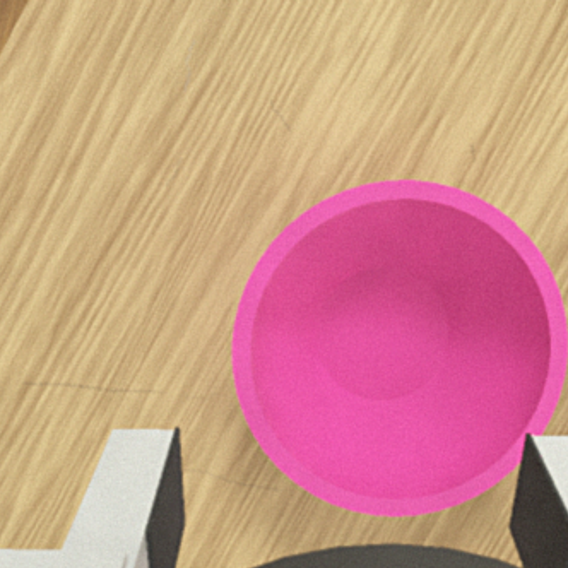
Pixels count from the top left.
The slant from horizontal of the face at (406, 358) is 0°.
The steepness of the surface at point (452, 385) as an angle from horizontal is 42°.
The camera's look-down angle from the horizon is 85°.
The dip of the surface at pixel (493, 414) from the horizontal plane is 63°.
